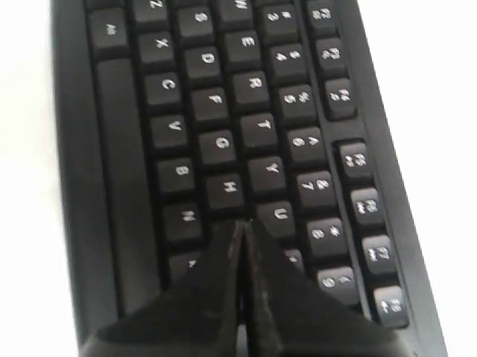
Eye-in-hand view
For a straight-on approach to the keyboard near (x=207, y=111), shift the end effector one centimetre to the left and four centimetres up.
